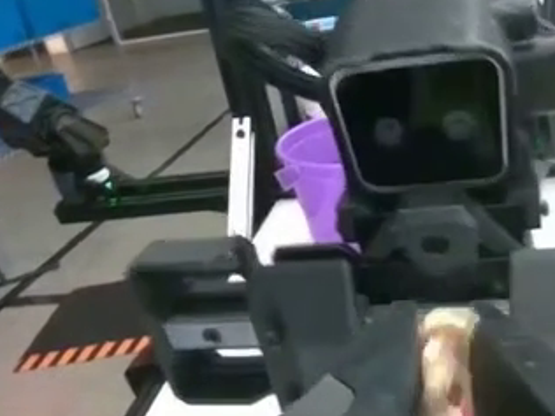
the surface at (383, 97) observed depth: 0.14 m
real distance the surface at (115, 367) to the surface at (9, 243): 1.43 m
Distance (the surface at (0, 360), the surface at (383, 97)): 2.18 m
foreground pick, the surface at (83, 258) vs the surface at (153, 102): the surface at (83, 258)
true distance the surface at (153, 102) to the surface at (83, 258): 1.91 m
